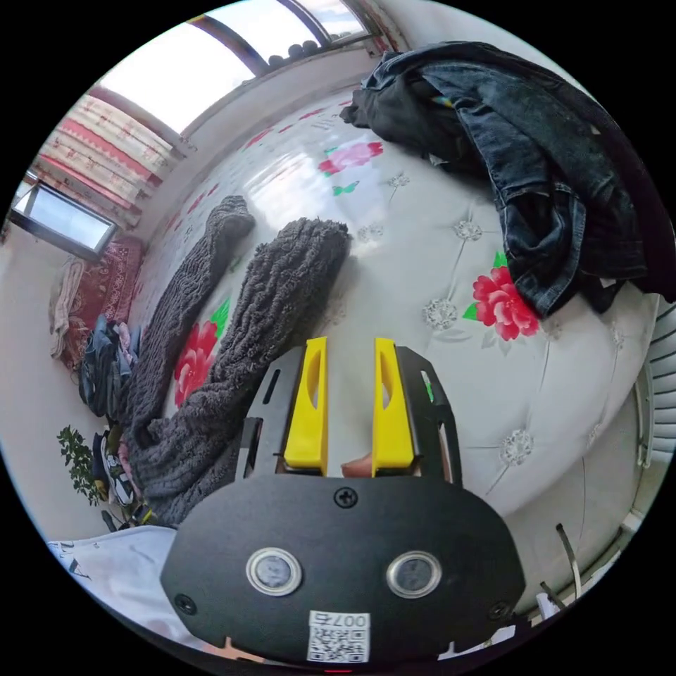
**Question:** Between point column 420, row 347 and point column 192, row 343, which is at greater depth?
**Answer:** Point column 192, row 343

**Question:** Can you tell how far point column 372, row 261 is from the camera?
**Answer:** 228mm

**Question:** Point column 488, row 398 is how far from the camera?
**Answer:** 146mm

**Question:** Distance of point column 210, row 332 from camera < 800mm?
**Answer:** Yes

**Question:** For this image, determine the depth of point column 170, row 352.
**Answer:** 356mm

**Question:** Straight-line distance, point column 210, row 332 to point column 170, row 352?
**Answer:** 149mm

